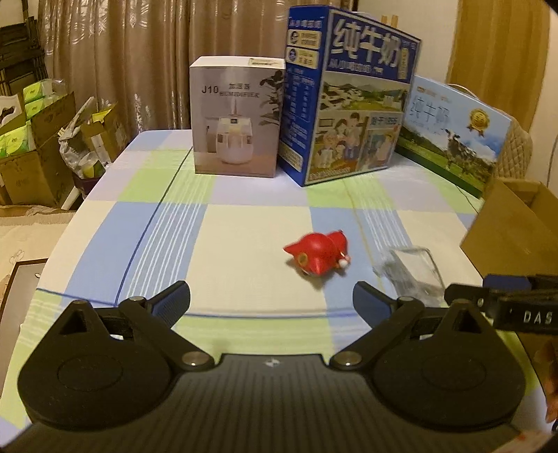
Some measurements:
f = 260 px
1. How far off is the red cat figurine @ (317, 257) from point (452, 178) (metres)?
roughly 0.449 meters
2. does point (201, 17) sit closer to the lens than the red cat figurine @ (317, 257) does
no
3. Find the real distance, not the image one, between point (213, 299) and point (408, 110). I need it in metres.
roughly 0.554 meters
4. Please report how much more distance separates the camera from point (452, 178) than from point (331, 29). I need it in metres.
roughly 0.229 meters
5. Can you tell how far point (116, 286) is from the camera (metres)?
roughly 0.238 meters
